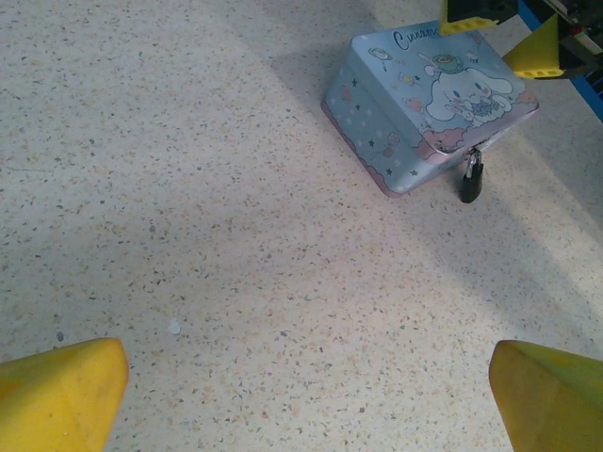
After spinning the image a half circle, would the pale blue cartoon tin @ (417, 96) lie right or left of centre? left
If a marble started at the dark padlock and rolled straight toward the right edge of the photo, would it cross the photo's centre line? no
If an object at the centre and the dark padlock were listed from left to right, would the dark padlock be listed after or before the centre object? after
